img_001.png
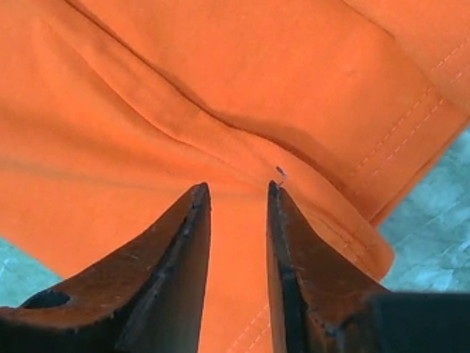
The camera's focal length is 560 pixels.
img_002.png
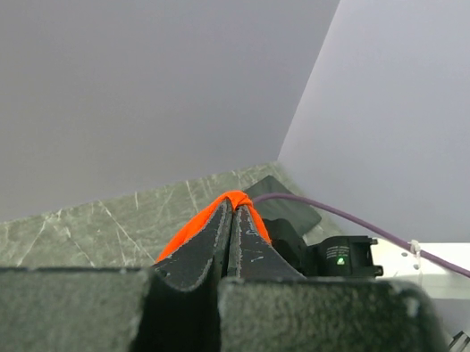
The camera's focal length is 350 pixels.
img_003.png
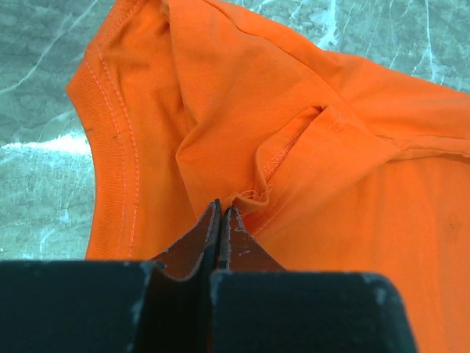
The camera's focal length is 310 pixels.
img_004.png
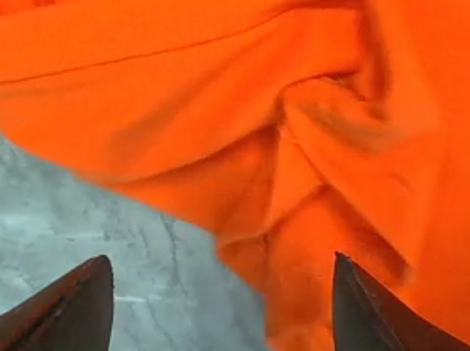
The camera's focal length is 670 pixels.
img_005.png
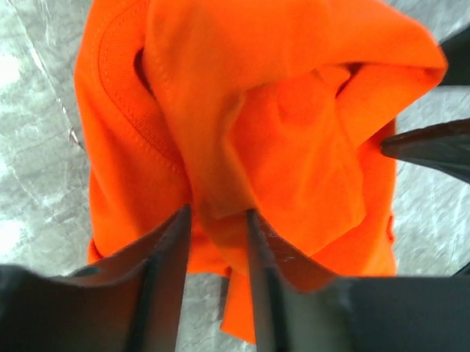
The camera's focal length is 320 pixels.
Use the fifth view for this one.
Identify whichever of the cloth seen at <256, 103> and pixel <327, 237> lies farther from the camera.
pixel <327, 237>
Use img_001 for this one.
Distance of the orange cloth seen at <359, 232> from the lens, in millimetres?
197
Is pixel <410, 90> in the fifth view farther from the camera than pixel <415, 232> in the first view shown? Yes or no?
No.
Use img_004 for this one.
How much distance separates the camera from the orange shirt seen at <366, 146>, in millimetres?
161
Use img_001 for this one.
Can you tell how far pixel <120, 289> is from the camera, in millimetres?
83
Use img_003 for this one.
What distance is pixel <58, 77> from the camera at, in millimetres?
189
